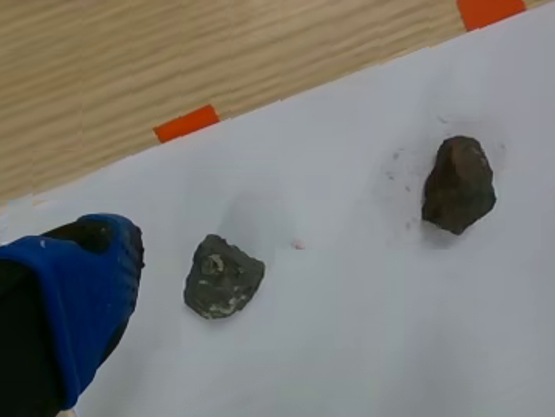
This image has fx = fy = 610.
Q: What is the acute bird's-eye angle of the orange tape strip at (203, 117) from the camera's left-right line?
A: 24 deg
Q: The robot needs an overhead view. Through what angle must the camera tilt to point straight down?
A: 4 deg
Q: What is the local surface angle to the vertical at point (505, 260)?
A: 90 deg
